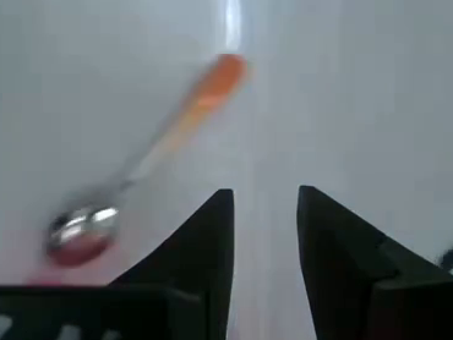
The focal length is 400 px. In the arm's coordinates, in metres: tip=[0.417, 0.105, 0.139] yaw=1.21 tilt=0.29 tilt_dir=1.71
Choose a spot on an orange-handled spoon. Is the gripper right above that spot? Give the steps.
Orange-handled spoon: at (152, 162)
Going straight down, the gripper lands at: (182, 122)
Gap right in the image ≈ -0.018 m
Gap up in the image ≈ -0.023 m
Image right, in the arm's axes = (cos(yaw), sin(yaw)) = (cos(1.21), sin(1.21)) = (0.353, 0.936)
Image up, in the arm's axes = (-sin(yaw), cos(yaw)) = (-0.936, 0.353)
Move = gap right × image right + gap up × image up = -0.018 × (0.353, 0.936) + (-0.023) × (-0.936, 0.353) = (0.015, -0.025) m
New position = tip + move = (0.417, 0.105) + (0.015, -0.025) = (0.432, 0.080) m
Distance to move = √(0.015² + (-0.025)²) = 0.029 m
Lined up (within 0.02 m)? 0.029 ≥ 0.02, so no
